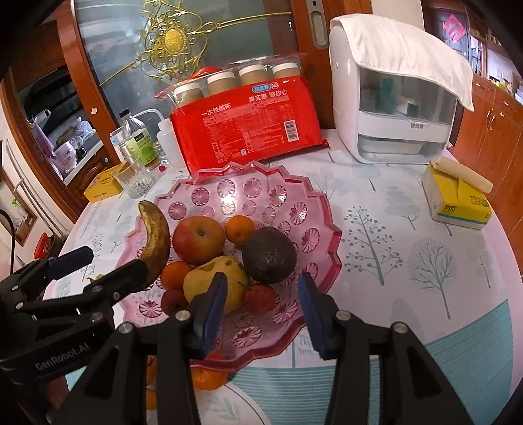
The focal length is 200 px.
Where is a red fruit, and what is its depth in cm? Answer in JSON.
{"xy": [260, 297], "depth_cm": 18.3}
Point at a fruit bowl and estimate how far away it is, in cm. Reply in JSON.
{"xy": [278, 199], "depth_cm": 27.0}
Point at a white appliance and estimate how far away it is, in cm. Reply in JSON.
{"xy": [398, 83], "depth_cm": 21.0}
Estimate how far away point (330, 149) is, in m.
0.396
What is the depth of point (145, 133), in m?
0.437
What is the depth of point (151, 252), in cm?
21.3
